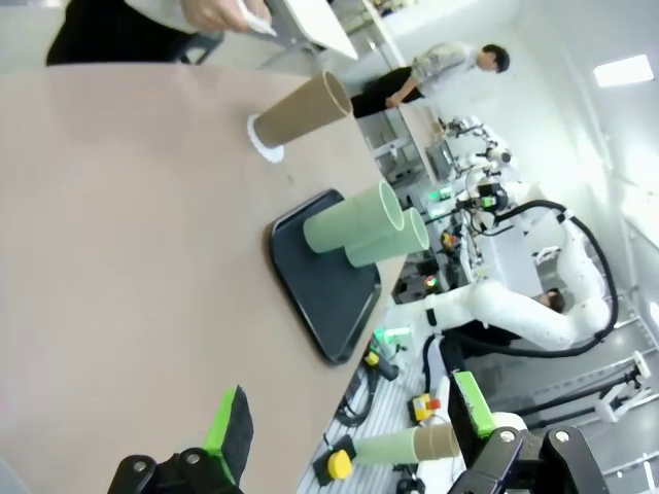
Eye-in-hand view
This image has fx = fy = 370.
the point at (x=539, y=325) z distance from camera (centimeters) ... 92.7
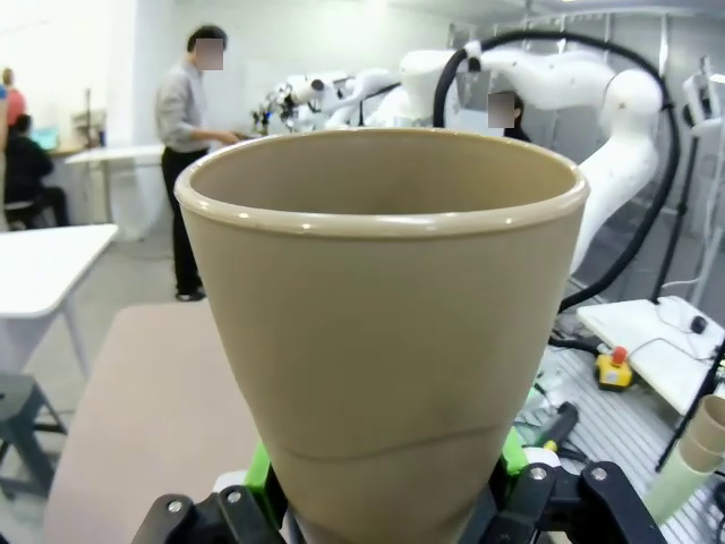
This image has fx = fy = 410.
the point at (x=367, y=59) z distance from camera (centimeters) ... 428.0
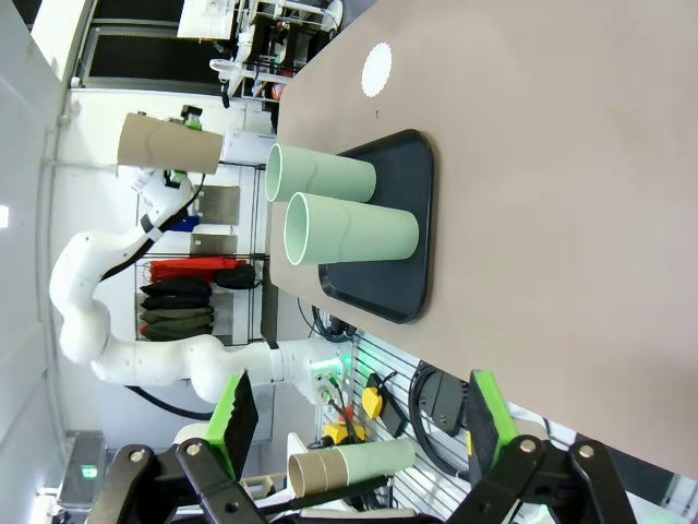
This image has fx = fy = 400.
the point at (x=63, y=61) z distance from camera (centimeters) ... 283.7
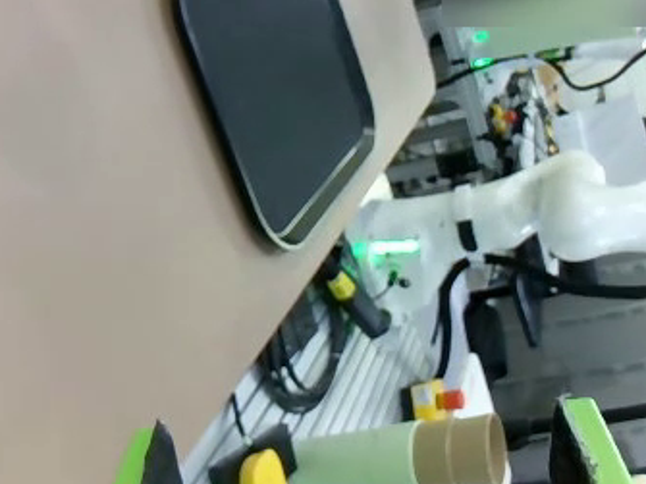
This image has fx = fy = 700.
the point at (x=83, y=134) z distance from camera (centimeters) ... 40.0
